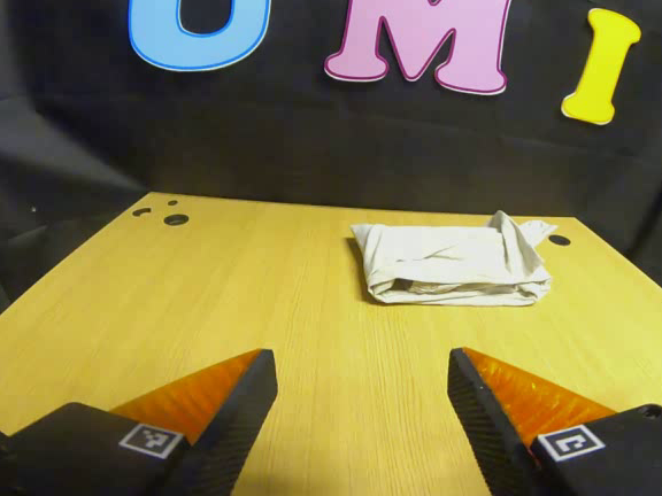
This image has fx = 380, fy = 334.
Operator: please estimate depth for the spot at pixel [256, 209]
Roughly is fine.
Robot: That's 818 millimetres.
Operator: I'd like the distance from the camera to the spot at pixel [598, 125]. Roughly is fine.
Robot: Looks like 604 millimetres.
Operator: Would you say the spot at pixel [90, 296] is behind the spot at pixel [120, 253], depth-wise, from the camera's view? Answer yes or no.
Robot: No.
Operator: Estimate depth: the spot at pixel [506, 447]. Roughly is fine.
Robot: I'd say 87 millimetres.
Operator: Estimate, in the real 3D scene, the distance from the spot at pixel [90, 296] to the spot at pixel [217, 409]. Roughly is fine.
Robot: approx 496 millimetres
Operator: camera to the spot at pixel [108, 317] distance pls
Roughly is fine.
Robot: Approximately 452 millimetres.
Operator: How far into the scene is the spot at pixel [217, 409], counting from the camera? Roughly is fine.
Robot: 117 millimetres.
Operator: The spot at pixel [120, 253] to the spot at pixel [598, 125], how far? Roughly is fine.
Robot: approx 1020 millimetres
